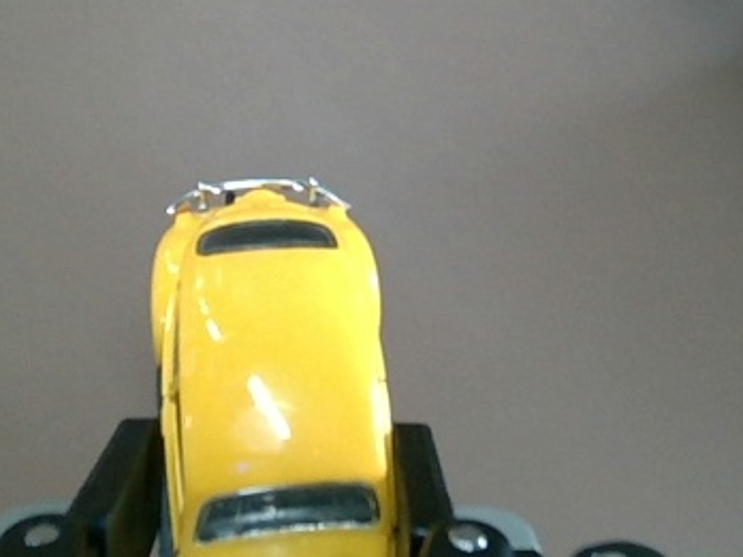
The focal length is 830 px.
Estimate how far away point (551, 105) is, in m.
0.483
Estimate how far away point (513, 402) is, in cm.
45.4
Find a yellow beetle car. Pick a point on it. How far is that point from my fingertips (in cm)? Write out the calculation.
Where the fingertips would meet: at (279, 468), depth ≈ 16.4 cm
Yellow beetle car: at (278, 538), depth ≈ 13.3 cm
Forward = object depth − fingertip depth = 13.3 − 16.4 = -3.1 cm
Right of the fingertips ≈ 0.2 cm
Down from the fingertips ≈ 0.0 cm
Distance = √(forward² + right² + down²) = √((-3.1)² + 0.2² + 0.0²) = 3.1 cm
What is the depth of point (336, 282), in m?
0.152
